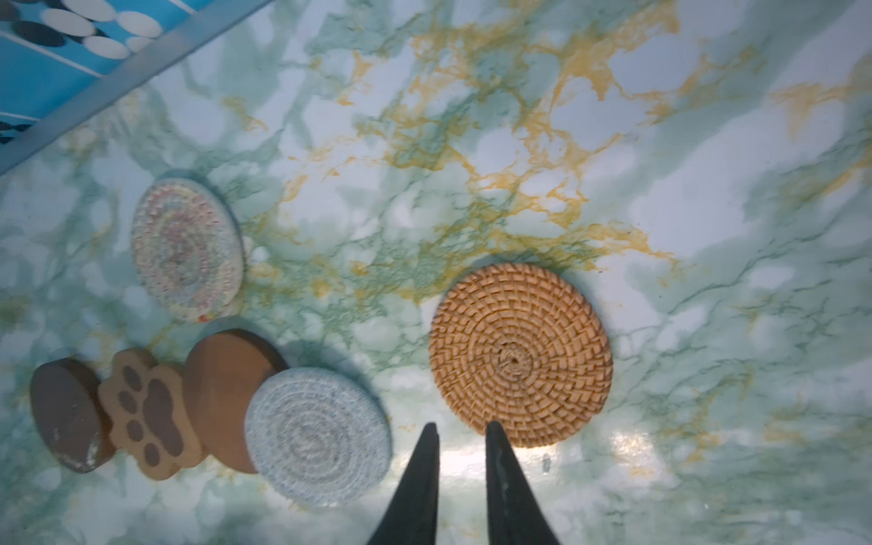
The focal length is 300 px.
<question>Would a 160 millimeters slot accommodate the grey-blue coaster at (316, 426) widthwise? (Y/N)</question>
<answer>Y</answer>
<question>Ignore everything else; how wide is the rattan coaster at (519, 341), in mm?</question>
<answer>101 millimeters</answer>
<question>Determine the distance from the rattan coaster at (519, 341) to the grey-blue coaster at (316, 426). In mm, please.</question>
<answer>154 millimeters</answer>
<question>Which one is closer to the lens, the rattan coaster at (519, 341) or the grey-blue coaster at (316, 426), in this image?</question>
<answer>the rattan coaster</answer>
